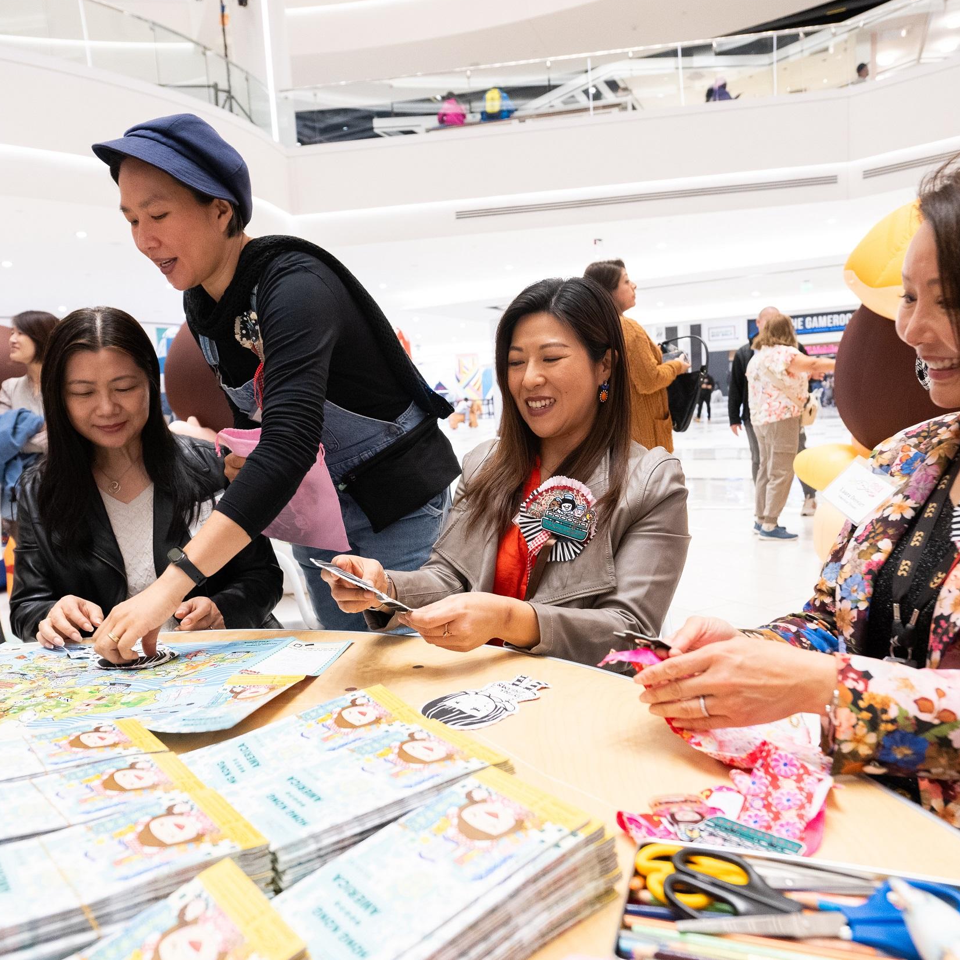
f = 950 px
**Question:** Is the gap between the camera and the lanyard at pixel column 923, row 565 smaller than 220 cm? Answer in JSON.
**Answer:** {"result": true}

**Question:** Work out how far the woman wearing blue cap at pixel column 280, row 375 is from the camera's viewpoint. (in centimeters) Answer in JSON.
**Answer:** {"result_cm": 154.6}

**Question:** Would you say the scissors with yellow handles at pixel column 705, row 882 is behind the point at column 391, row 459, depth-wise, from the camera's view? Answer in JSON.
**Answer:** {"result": false}

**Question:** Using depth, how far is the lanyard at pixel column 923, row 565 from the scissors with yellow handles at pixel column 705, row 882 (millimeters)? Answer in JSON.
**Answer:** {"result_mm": 513}

